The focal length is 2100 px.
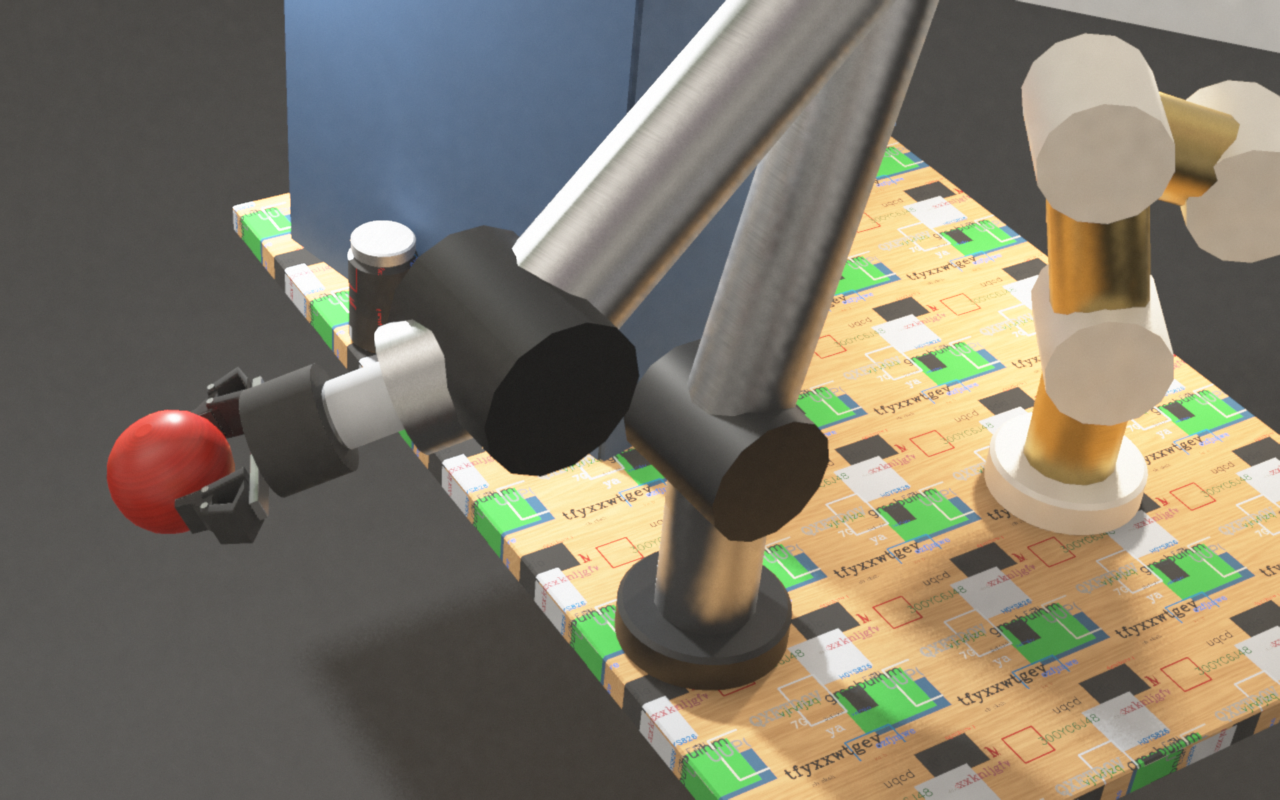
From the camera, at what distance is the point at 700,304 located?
180.9 centimetres

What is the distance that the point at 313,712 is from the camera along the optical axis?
247.2 cm

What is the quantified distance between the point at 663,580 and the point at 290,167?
648 mm

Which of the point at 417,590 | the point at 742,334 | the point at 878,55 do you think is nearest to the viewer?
the point at 878,55

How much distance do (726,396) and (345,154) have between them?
599 millimetres

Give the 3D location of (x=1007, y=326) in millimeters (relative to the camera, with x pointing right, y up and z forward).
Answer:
(356, 71, 2037)

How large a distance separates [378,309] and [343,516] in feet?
2.997

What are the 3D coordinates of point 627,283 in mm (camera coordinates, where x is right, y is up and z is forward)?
(-7, 68, 1231)

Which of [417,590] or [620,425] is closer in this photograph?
[620,425]

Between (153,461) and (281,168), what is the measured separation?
226.6 cm

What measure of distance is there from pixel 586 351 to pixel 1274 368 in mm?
2233

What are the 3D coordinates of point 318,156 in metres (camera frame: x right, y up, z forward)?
(-0.301, 0.228, 1.967)

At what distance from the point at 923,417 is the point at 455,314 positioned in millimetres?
795

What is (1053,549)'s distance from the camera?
177.5cm

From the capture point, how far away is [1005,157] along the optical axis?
3644 millimetres

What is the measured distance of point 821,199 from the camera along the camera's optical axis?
1.407 metres

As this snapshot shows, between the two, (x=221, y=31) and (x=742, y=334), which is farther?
(x=221, y=31)

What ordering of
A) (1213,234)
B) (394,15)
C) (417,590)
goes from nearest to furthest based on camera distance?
(1213,234) < (394,15) < (417,590)

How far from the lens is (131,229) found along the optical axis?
3.255 meters

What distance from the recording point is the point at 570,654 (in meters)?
2.582

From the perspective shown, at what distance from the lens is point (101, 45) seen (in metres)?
3.714

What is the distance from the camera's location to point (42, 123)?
3.487 metres
